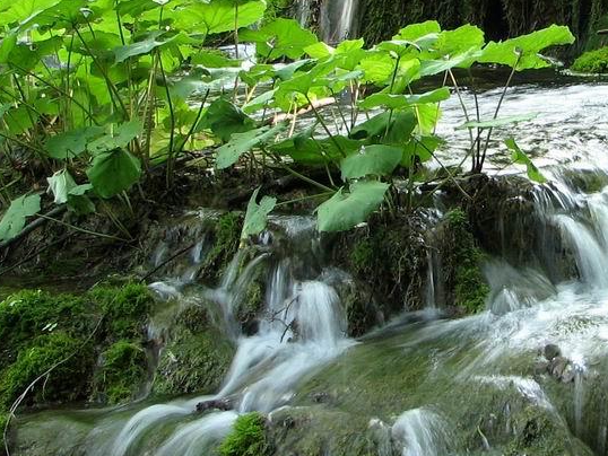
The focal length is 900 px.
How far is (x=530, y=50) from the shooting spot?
328cm

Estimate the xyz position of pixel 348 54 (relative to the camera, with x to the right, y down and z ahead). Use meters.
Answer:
(0.16, -0.64, 3.26)

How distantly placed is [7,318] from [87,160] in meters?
0.78

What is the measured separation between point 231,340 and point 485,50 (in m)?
1.40

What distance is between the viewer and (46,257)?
394 cm

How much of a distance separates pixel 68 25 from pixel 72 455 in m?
1.49

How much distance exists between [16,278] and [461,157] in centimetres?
196

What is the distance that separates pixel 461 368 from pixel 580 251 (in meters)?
0.91

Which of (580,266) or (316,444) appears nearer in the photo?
(316,444)

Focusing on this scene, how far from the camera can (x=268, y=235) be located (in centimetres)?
355

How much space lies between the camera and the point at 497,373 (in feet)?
9.48

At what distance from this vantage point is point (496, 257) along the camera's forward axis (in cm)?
359

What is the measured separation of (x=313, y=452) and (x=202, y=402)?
577 mm

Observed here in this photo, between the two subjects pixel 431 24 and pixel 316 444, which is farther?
pixel 431 24

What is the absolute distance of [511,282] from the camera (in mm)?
3497

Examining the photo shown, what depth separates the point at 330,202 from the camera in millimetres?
3058

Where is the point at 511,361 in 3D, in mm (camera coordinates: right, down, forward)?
(683, 438, 2943)

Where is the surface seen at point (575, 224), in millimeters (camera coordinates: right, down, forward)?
(1114, -14, 3594)

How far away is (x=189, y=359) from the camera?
3.28 metres

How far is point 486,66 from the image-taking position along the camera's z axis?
7.14 metres
